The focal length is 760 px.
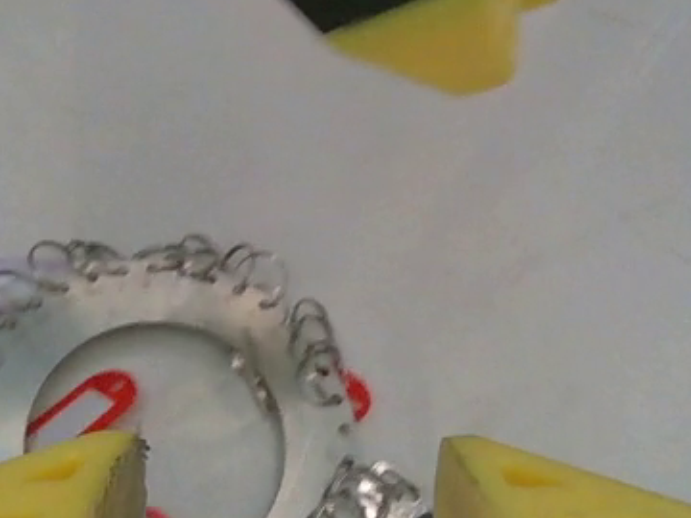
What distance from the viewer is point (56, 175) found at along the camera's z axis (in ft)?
1.02

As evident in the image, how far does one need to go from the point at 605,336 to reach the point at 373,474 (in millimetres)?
132

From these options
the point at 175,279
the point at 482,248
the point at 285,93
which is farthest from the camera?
the point at 285,93

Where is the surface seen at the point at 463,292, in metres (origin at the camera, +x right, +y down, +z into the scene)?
(0.051, 0.014, 0.336)

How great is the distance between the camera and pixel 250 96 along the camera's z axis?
37.2 cm

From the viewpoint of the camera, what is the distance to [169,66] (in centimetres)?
36.9

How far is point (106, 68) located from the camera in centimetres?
35.6

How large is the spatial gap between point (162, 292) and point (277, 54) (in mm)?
165

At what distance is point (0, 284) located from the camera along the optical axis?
0.900 feet

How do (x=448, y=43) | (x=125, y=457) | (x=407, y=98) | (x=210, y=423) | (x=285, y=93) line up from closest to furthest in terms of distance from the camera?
(x=125, y=457)
(x=448, y=43)
(x=210, y=423)
(x=285, y=93)
(x=407, y=98)

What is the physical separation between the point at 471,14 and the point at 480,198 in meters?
0.25

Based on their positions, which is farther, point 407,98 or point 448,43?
point 407,98

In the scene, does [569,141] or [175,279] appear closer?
[175,279]

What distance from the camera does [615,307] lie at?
35.6 cm

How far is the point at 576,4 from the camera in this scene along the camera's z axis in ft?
1.68

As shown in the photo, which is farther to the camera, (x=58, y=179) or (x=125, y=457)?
(x=58, y=179)

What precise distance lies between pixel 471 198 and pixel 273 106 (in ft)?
0.35

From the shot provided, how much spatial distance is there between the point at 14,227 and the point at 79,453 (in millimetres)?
234

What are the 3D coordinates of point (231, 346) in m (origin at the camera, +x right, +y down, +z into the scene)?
(-0.043, 0.032, 0.284)

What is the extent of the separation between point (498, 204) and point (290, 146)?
10.5cm

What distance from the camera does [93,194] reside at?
1.018ft

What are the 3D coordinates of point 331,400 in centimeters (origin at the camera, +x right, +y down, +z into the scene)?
(-0.6, 5.2, 28.4)

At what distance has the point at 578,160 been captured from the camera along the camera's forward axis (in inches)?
16.24
